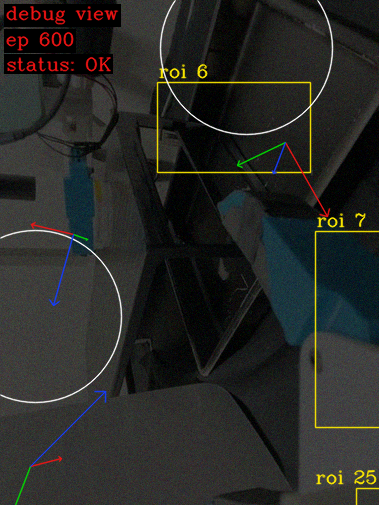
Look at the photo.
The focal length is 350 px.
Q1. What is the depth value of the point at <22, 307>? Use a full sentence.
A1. The range from the camera to the point at <22, 307> is 1083 millimetres.

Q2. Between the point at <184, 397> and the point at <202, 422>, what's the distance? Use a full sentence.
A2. Measured in 3D, the distance from the point at <184, 397> to the point at <202, 422> is 39 millimetres.

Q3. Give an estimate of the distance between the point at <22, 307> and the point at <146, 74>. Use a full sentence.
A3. The actual distance between the point at <22, 307> and the point at <146, 74> is close to 756 millimetres.

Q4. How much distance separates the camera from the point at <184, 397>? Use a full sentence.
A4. The depth of the point at <184, 397> is 428 millimetres.

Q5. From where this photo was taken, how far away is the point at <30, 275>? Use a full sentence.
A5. In camera coordinates, the point at <30, 275> has a depth of 1050 millimetres.

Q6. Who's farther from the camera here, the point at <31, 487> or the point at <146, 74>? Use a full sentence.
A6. In this photo, of the point at <31, 487> and the point at <146, 74>, the more distant one is the point at <146, 74>.

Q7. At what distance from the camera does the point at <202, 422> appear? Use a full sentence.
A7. Judging by eye, the point at <202, 422> is 397 millimetres from the camera.

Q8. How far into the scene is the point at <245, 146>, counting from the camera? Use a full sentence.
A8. Measured from the camera, the point at <245, 146> is 430 millimetres away.

